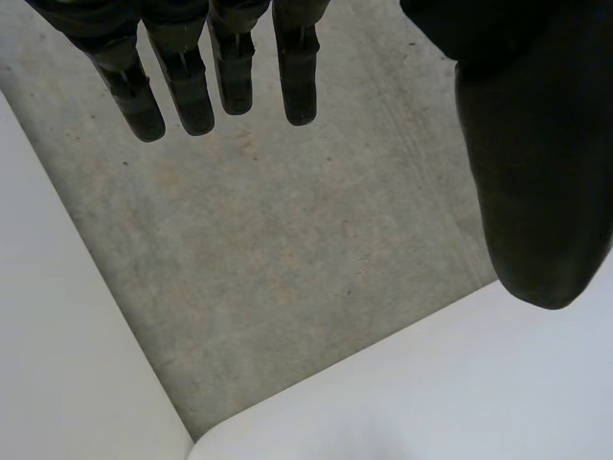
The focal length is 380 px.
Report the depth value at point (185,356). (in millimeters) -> I'd say 640 millimeters.
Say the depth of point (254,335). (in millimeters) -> I'd say 641 millimeters.
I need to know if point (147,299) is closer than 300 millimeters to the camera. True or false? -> false
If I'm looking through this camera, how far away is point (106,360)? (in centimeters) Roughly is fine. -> Approximately 53 centimeters.
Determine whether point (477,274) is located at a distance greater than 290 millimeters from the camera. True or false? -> true
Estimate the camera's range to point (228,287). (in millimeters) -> Roughly 636 millimeters.
